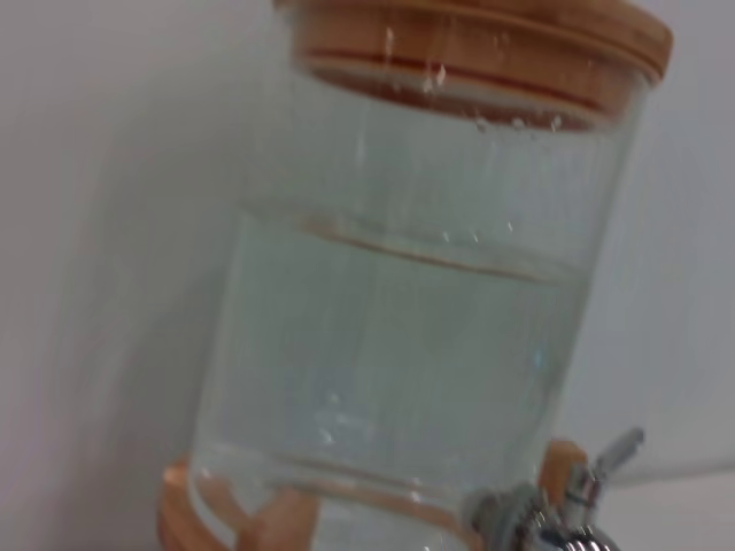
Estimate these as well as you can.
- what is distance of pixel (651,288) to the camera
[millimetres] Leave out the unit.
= 601
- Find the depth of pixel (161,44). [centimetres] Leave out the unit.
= 34.9
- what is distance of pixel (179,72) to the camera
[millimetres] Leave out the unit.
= 355
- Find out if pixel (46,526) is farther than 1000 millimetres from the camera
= No.
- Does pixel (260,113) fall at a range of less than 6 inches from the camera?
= No.
